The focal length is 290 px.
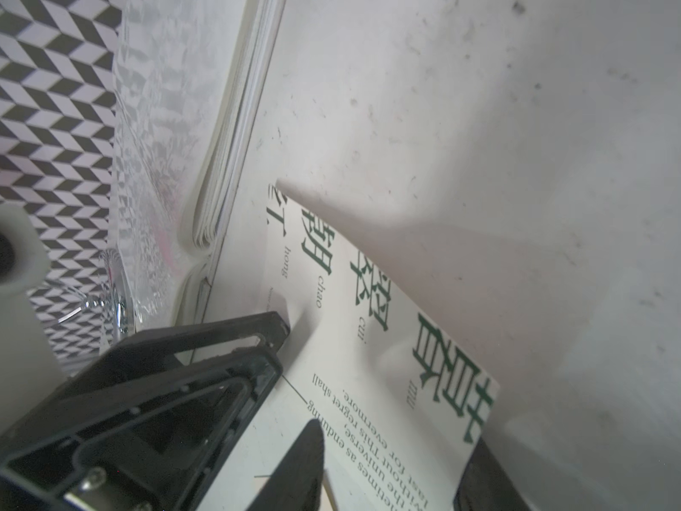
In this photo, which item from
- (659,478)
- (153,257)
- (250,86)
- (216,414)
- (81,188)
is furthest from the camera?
(81,188)

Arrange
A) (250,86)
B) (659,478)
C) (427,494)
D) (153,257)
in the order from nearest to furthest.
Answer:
(659,478) → (427,494) → (250,86) → (153,257)

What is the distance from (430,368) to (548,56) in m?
0.085

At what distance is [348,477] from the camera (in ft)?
0.401

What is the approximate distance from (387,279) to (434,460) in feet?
0.188

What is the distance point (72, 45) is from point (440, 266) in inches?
20.66

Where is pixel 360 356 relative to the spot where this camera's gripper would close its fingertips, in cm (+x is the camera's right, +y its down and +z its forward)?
(-0.3, -1.5, 2.0)

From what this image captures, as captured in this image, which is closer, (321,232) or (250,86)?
(321,232)

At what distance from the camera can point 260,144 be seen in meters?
0.153

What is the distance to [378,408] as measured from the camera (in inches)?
4.25

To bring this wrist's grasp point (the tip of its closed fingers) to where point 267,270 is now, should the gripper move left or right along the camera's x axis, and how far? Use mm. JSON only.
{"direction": "left", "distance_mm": 50}

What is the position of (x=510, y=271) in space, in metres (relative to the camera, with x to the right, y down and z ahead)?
(0.046, 0.004, 0.074)

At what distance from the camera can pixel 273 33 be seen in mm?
141

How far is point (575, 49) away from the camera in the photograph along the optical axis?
0.063 meters

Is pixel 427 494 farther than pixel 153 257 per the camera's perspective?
No

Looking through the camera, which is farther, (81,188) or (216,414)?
(81,188)

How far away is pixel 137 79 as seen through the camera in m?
0.291

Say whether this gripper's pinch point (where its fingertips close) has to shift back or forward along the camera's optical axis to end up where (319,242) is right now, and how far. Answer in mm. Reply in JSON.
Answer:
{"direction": "forward", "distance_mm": 33}

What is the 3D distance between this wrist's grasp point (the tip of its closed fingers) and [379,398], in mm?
15

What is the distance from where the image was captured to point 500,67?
7.4 cm

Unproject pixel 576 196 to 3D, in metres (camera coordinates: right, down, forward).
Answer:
(0.056, -0.013, 0.064)

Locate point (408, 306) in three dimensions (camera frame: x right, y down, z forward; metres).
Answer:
(0.024, 0.016, 0.094)

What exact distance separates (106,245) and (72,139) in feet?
0.698

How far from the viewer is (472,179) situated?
0.080m

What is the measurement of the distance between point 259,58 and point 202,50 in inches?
2.31

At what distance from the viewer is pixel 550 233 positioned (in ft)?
0.221

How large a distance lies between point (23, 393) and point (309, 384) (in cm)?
10.9
